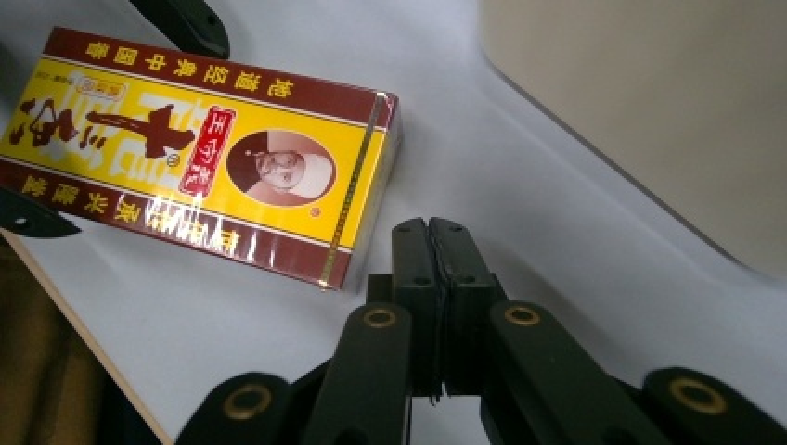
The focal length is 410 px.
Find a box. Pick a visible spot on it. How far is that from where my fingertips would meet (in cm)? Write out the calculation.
Where the fingertips would meet: at (424, 246), depth ≈ 11.2 cm
Box: at (221, 156), depth ≈ 11.8 cm
Forward = object depth - fingertip depth = 11.8 - 11.2 = 0.6 cm
Right of the fingertips ≈ -5.9 cm
Down from the fingertips ≈ -2.6 cm
Straight-line distance = sqrt(forward^2 + right^2 + down^2) = sqrt(0.6^2 + (-5.9)^2 + (-2.6)^2) = 6.5 cm
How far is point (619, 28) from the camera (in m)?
0.082
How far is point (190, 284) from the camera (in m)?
0.137
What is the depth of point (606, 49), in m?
0.089
